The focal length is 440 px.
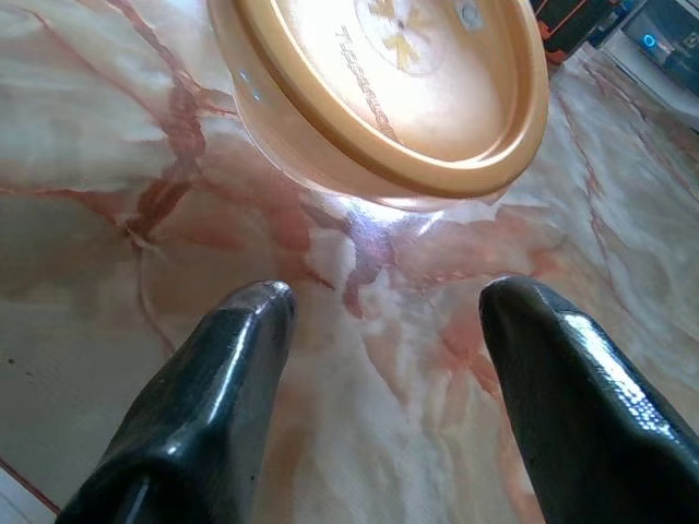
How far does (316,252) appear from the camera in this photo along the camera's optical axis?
0.555 feet

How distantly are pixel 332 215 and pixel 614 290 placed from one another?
0.189 m

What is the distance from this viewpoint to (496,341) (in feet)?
0.314

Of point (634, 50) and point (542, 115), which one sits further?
point (634, 50)

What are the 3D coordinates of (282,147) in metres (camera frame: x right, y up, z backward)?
(-0.019, 0.032, -0.126)

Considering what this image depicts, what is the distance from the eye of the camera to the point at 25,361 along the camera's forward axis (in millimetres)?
106

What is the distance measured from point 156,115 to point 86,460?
12.5cm

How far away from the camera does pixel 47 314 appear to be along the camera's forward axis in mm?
114

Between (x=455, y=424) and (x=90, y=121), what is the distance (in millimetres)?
169

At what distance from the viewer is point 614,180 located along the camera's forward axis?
366mm

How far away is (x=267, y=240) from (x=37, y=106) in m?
0.090

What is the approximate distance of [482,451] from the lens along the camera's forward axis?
15.4 cm

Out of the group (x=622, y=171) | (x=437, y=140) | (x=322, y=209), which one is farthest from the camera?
(x=622, y=171)

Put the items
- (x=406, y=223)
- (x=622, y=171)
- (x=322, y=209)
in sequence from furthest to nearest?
(x=622, y=171) > (x=406, y=223) > (x=322, y=209)

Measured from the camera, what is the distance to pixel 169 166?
0.159 metres

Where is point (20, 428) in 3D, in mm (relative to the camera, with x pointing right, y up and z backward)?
(-75, -39, -99)

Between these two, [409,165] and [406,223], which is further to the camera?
[406,223]

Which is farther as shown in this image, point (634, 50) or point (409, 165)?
point (634, 50)

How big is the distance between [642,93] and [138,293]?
2.407ft

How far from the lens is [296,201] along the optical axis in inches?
7.07

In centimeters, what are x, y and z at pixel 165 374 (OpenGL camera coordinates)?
(-2.7, -1.7, -6.5)

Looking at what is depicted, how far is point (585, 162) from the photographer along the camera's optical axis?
358 millimetres

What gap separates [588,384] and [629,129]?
52.1cm
